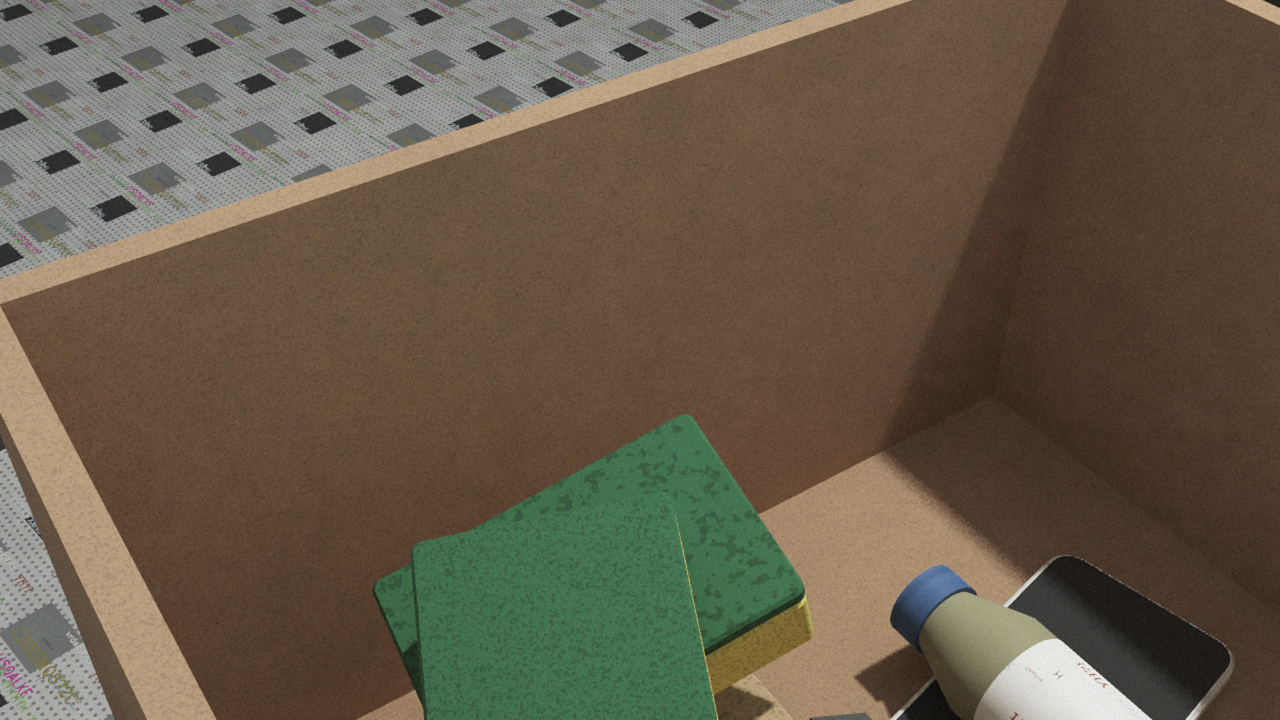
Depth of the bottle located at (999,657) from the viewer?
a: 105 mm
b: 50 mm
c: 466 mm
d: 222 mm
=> c
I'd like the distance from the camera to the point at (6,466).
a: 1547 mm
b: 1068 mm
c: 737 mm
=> a
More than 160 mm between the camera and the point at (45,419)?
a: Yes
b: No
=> a
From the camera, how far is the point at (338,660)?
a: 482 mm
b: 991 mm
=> a
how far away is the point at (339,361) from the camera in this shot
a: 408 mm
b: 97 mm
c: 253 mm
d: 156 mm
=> a
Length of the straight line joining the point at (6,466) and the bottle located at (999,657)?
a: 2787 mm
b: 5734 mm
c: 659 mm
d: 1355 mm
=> d
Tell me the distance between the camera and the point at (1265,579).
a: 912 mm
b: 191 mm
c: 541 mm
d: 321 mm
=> c
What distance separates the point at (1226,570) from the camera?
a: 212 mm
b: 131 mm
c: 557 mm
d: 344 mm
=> c
